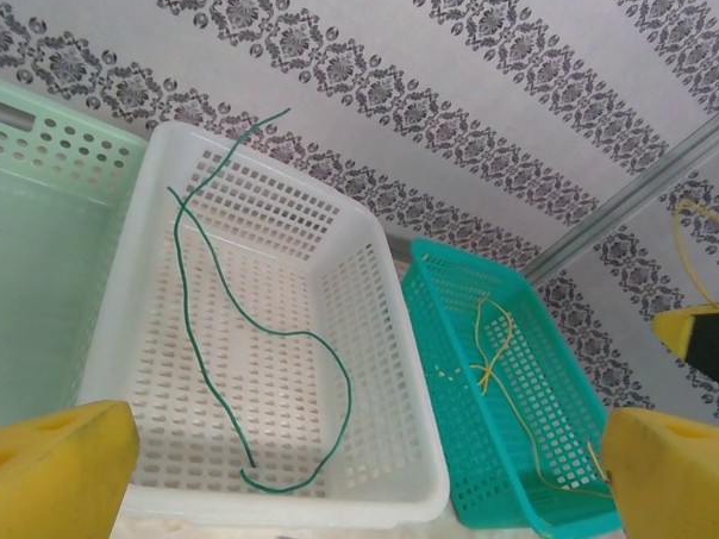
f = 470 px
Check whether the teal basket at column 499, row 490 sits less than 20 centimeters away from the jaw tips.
No.

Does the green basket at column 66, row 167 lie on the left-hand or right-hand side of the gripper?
Confirmed: left.

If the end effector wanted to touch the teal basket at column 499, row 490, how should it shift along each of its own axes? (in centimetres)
Go 12.1 centimeters right, 31.2 centimeters down and 22.4 centimeters forward.

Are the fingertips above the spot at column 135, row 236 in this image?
No.

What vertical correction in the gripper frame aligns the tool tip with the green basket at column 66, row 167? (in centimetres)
Go 4.0 centimeters down.

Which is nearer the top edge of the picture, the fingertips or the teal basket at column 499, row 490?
The fingertips are closer to the top edge than the teal basket at column 499, row 490.

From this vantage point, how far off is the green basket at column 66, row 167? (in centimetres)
The green basket at column 66, row 167 sits about 42.4 centimeters away.

